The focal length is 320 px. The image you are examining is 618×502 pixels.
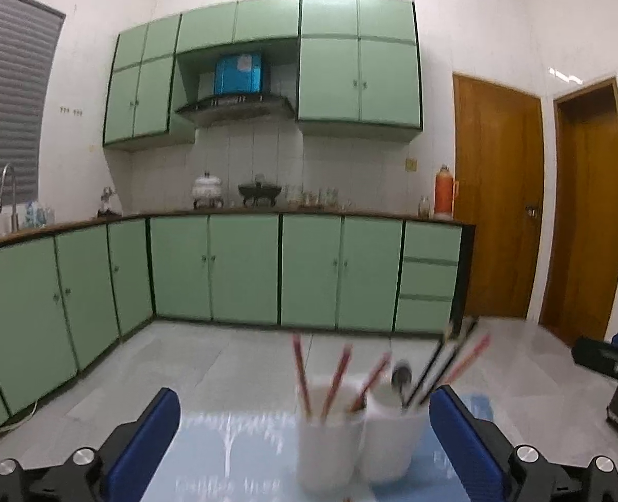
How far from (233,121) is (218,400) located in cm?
201.3

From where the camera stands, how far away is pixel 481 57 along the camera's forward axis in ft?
6.70

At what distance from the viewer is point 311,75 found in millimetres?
1814

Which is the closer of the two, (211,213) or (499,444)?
(499,444)

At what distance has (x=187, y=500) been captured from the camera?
25.7 centimetres

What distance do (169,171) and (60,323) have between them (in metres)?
1.67

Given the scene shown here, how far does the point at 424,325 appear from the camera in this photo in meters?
1.89

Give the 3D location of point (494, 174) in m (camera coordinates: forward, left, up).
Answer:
(2.200, -1.492, 0.674)

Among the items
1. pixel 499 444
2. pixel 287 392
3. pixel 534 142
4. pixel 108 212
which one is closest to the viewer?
pixel 499 444

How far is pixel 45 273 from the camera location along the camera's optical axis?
1047 millimetres

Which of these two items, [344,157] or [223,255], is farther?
[344,157]

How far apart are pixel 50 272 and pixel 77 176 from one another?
1.09 meters

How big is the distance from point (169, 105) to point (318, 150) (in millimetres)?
1151

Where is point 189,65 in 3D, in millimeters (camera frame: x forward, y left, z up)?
(2085, 923, 1516)

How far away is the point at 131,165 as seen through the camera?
2.46 m

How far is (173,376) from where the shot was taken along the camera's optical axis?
1.38 metres

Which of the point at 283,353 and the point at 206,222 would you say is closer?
the point at 283,353

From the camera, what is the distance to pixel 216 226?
1.93 m

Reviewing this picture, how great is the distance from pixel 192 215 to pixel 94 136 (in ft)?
3.71

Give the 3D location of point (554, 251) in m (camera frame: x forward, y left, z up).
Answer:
(2.087, -2.065, 0.090)

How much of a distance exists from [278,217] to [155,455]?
1833 mm

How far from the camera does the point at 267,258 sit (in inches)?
75.97

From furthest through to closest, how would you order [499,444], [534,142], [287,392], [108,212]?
[534,142]
[108,212]
[287,392]
[499,444]
